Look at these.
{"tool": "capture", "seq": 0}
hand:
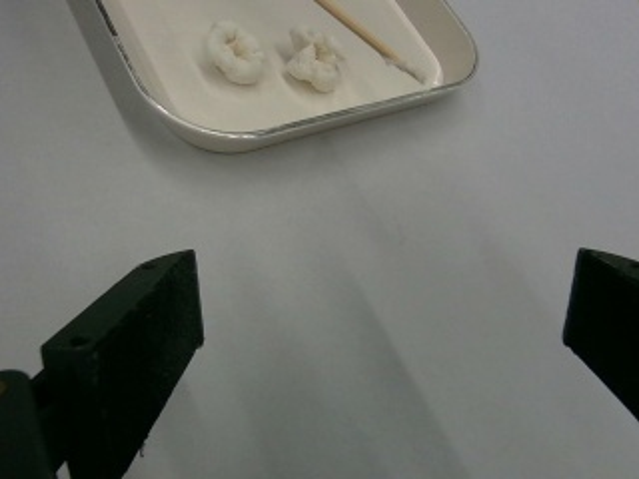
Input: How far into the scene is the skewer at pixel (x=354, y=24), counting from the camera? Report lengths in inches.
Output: 7.9 in.
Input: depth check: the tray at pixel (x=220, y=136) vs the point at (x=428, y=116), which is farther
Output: My answer is the point at (x=428, y=116).
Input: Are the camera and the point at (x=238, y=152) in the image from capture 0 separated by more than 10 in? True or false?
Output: false
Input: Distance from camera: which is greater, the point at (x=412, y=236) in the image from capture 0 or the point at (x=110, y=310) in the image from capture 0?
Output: The point at (x=412, y=236) in the image from capture 0 is farther.
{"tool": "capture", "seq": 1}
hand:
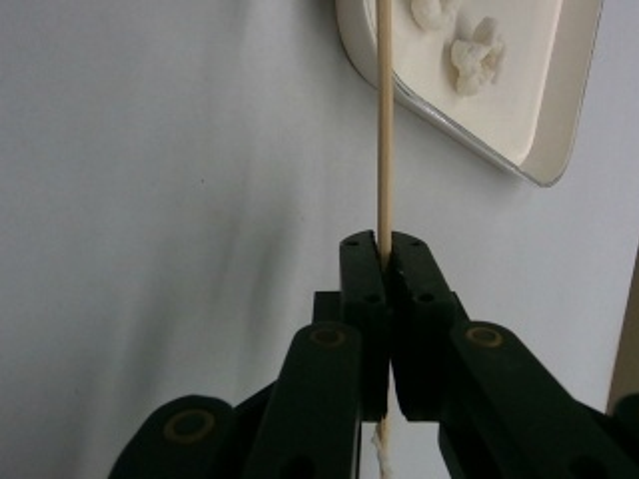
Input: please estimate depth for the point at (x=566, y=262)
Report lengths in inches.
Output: Roughly 10.3 in.
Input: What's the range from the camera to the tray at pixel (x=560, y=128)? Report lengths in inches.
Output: Maybe 8.0 in.
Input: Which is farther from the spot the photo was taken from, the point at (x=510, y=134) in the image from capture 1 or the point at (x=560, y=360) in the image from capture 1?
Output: The point at (x=560, y=360) in the image from capture 1 is further away.
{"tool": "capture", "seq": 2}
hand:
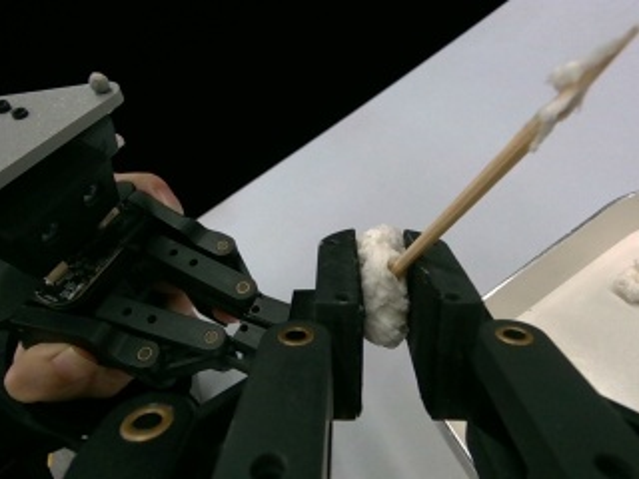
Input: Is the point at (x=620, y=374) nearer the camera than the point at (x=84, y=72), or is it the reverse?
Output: It's the point at (x=620, y=374).
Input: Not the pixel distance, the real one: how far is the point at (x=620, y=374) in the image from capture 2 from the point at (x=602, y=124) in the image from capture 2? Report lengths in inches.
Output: About 6.9 in apart.
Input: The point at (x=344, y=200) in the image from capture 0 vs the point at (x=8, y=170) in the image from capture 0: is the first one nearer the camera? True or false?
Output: false
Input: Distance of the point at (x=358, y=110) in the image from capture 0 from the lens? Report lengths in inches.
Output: Depth: 6.2 in.
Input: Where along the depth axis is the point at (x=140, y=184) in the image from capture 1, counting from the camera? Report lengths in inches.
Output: That's 3.8 in.
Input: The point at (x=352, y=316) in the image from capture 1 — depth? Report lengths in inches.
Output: It's about 2.9 in away.
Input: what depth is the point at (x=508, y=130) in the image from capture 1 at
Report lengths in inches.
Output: Around 7.6 in.
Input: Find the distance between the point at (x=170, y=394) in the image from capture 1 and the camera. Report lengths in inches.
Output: It's about 4.2 in away.
